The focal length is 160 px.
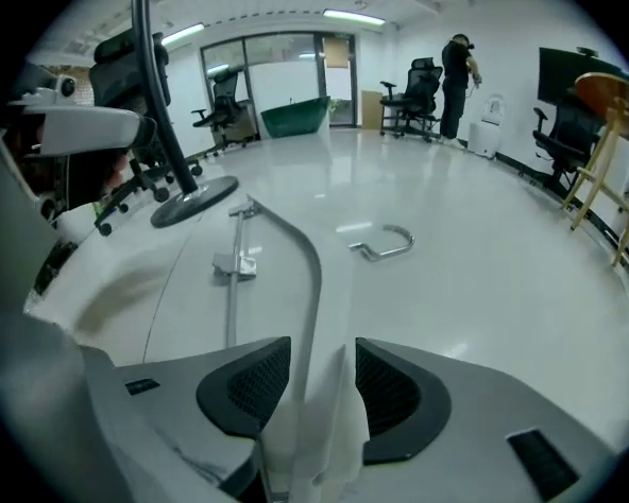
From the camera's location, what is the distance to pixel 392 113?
4.608 m

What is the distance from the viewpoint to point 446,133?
6.983 ft

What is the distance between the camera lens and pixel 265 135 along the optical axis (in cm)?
472.2

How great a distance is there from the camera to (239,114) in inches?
99.99

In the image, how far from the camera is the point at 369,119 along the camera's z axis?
16.863ft

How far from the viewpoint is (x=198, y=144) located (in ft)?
14.608

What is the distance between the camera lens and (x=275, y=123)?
11.823 ft

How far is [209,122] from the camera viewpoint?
2139 mm

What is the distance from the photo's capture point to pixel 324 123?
4.131 metres
